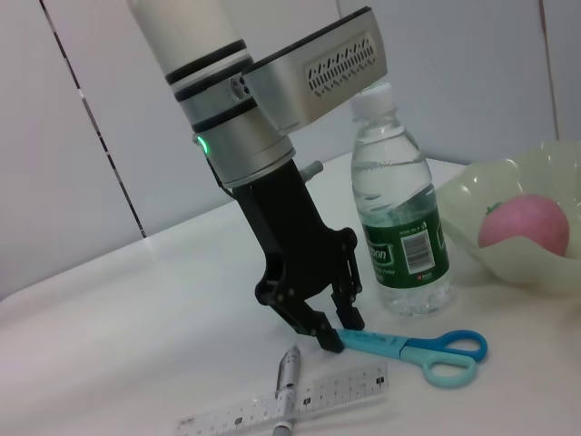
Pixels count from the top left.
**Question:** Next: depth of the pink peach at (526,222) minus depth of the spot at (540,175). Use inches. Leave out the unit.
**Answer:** -4.5

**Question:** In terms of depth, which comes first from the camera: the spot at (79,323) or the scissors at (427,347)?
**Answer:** scissors at (427,347)

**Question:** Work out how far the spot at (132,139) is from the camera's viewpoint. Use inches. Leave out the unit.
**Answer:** 31.1

